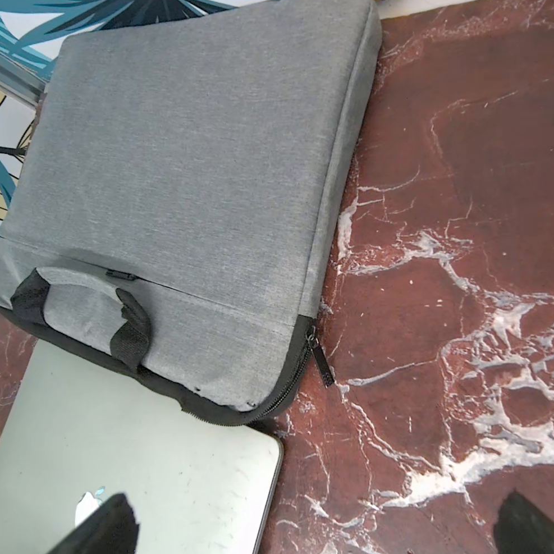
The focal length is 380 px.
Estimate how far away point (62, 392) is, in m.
0.364
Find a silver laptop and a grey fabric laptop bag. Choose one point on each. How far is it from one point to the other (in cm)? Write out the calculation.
Silver laptop: at (95, 439), depth ≈ 33.4 cm
Grey fabric laptop bag: at (166, 236), depth ≈ 31.6 cm
Difference across the image ≈ 17.9 cm
Depth difference = 33.4 − 31.6 = 1.8 cm
Straight-line distance = √(difference across the image² + depth difference²) = √(17.9² + 1.8²) = 18.0 cm
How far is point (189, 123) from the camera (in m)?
0.323
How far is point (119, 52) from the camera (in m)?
0.378
